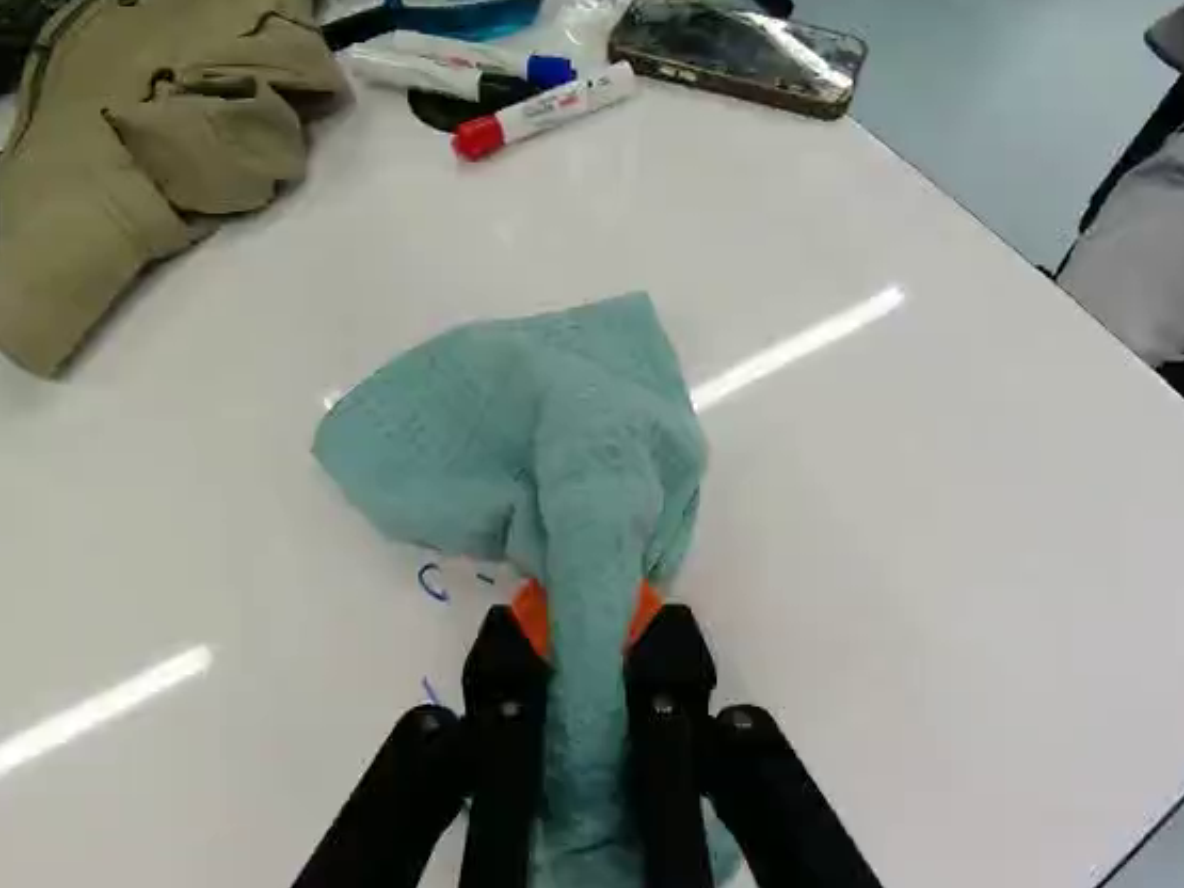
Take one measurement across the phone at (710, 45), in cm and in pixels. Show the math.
Physical size ≈ 15.9 cm
Edge pixels: (620, 23), (856, 81)
Size in the image = √((856 - 620)² + (81 - 23)²) = 243 px
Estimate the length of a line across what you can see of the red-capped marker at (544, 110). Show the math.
Physical size ≈ 12.3 cm
Edge pixels: (453, 149), (632, 74)
Size in the image = √((632 - 453)² + (149 - 74)²) = 194 px
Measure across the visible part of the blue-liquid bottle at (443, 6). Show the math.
Physical size ≈ 10.0 cm
Edge pixels: (389, 6), (538, 6)
Size in the image = 538 - 389 = 149 px
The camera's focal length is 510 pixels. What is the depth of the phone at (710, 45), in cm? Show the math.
Distance from the camera = focal length × physical size / size in the image = 510 × 15.9 / 243 = 33.4 cm
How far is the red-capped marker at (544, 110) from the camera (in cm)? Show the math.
Distance from the camera = focal length × physical size / size in the image = 510 × 12.3 / 194 = 32.3 cm
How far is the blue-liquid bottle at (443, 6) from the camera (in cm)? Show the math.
Distance from the camera = focal length × physical size / size in the image = 510 × 10.0 / 149 = 34.2 cm
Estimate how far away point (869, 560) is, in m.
0.214
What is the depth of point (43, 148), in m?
0.285
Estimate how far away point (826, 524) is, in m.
0.221
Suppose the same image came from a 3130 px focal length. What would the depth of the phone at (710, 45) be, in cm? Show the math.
Distance from the camera = focal length × physical size / size in the image = 3130 × 15.9 / 243 = 204.8 cm
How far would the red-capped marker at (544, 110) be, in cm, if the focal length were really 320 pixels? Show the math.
Distance from the camera = focal length × physical size / size in the image = 320 × 12.3 / 194 = 20.3 cm
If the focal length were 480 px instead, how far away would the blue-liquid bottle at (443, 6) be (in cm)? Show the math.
Distance from the camera = focal length × physical size / size in the image = 480 × 10.0 / 149 = 32.2 cm
